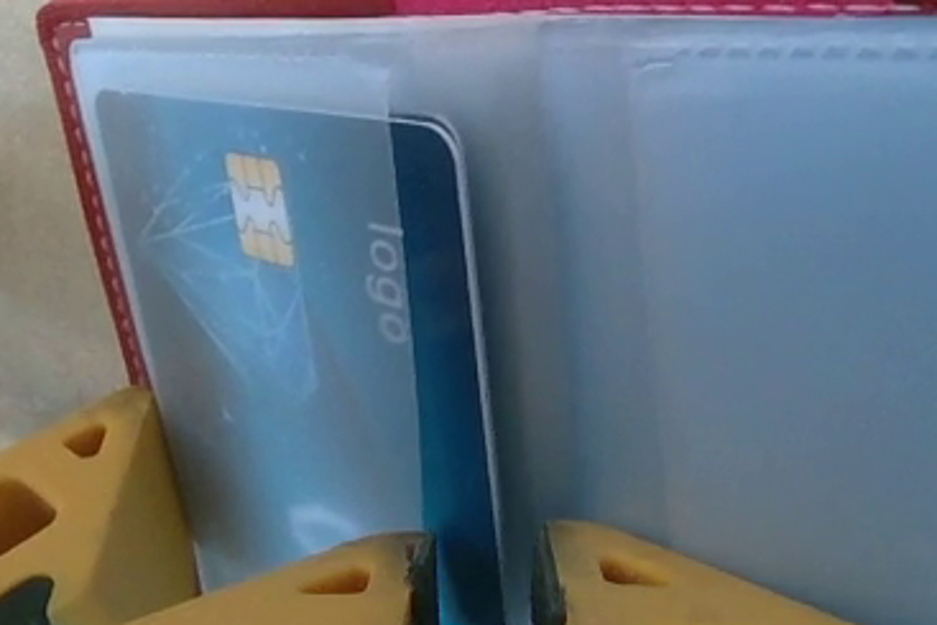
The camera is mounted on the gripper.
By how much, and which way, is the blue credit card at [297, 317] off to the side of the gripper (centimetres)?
left by 1.9 centimeters

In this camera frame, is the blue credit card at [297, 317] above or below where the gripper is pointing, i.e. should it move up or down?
up

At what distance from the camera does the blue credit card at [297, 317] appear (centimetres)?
approximately 10.2 centimeters

